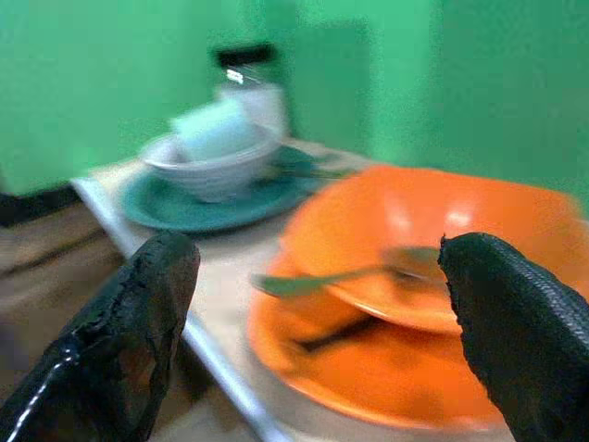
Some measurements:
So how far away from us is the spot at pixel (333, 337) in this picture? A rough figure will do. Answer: 23 cm
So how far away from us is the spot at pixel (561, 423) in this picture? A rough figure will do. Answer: 6 cm
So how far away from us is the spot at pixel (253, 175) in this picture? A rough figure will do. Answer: 38 cm
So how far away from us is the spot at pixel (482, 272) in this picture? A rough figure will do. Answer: 8 cm
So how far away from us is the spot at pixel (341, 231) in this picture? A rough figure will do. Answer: 28 cm
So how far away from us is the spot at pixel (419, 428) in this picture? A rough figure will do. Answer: 16 cm
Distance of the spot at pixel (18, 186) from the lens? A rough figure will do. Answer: 54 cm
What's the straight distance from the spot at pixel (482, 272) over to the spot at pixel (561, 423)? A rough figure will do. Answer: 3 cm
